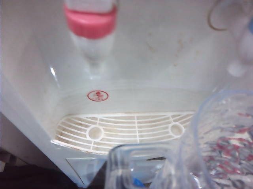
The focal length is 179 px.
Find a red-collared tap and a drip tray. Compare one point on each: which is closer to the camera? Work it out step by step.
Red-collared tap: pixel (91, 23), depth ≈ 8.4 cm
Drip tray: pixel (127, 132), depth ≈ 25.8 cm
Comparison: 8.4 < 25.8
Closer to the camera: red-collared tap
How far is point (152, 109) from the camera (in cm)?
26.7
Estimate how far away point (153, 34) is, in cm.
15.2
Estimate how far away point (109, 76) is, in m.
0.194
